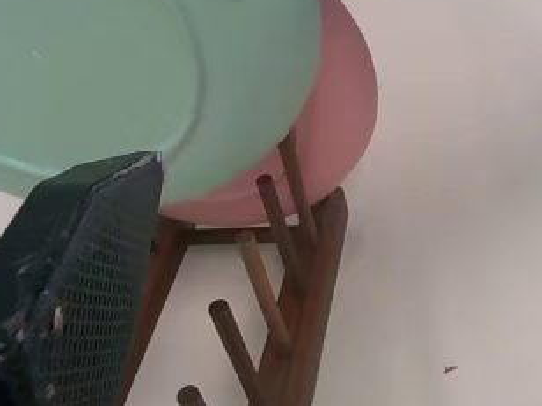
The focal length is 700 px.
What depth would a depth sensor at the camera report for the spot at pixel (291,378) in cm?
Approx. 31.6 cm
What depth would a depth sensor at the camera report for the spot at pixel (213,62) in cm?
Approx. 20.2 cm
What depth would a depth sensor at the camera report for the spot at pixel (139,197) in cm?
Approx. 9.7 cm
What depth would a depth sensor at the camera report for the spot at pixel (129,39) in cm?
Approx. 20.0 cm
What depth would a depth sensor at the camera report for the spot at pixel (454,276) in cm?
Approx. 36.0 cm
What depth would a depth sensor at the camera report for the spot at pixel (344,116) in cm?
Approx. 32.8 cm
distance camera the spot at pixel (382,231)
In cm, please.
Approx. 39.8 cm
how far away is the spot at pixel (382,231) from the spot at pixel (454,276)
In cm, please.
Approx. 5.4 cm
